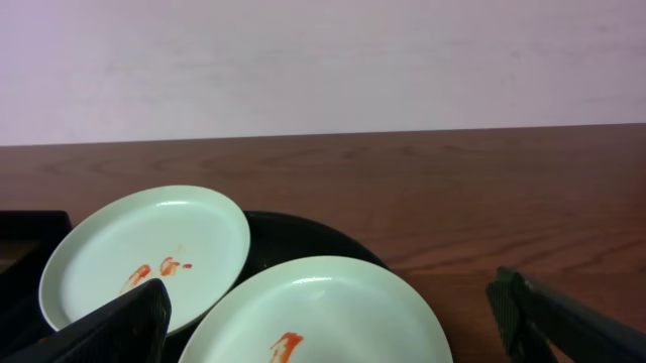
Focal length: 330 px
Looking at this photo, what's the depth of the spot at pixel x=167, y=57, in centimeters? ~55.2 cm
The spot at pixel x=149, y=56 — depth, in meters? ~0.553 m
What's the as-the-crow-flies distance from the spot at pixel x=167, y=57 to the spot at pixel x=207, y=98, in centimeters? ~9.0 cm
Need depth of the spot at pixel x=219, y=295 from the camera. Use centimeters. ~27.6 cm
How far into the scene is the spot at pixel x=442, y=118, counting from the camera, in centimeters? ~57.8 cm
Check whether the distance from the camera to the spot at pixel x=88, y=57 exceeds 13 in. yes
